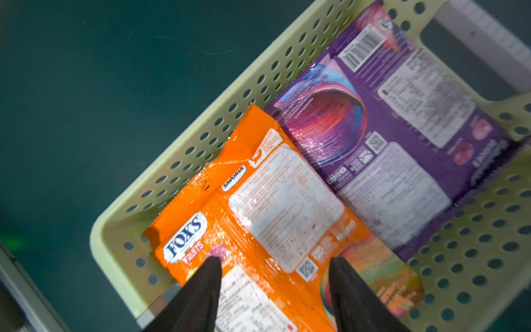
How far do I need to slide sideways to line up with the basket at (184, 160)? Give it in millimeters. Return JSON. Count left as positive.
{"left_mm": 66}
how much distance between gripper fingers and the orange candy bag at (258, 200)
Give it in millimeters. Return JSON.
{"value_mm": 48}
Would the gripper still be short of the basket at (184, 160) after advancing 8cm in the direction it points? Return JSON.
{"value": false}
